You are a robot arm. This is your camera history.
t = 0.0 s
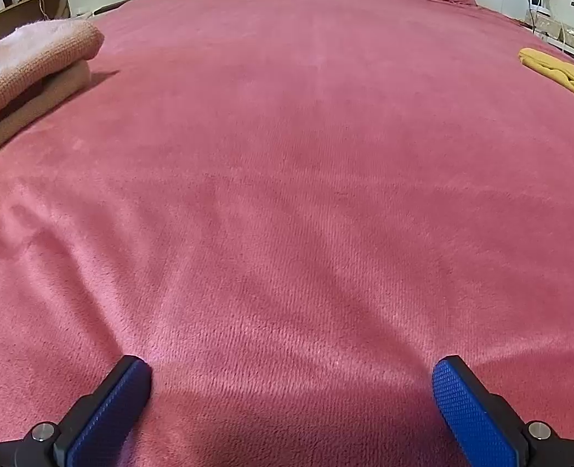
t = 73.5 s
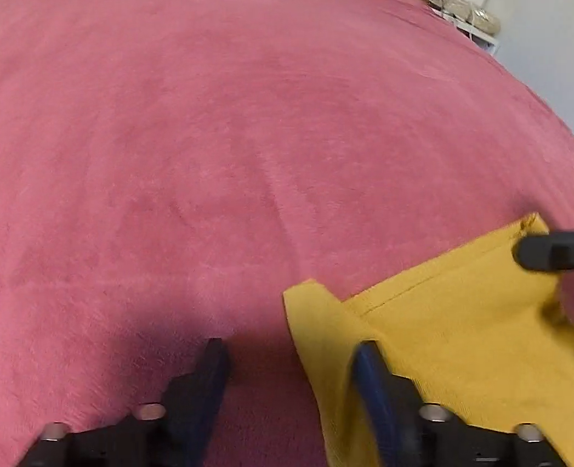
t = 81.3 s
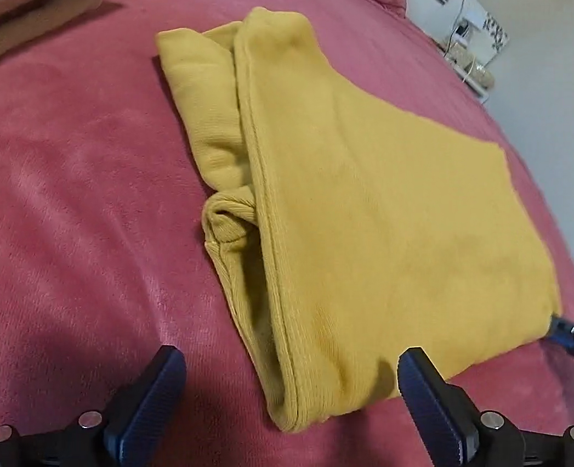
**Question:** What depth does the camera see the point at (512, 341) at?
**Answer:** ~200 millimeters.

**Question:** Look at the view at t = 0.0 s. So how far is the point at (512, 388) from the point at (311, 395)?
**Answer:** ~78 millimeters.

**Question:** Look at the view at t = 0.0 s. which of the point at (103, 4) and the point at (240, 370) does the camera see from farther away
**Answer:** The point at (103, 4).

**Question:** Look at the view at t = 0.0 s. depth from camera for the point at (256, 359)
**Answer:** ~112 millimeters.

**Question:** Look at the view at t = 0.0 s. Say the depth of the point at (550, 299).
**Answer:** ~123 millimeters.

